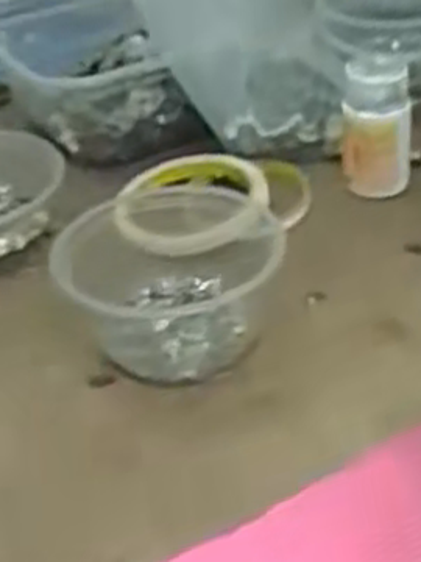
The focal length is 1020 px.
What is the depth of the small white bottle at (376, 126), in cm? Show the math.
Edge pixels: (377, 54), (375, 198)
Physical size ≈ 9.4 cm
Size in the image = √((377 - 375)² + (198 - 54)²) = 144 px
Distance = focal length × physical size / size in the image = 1020 × 9.4 / 144 = 66.6 cm
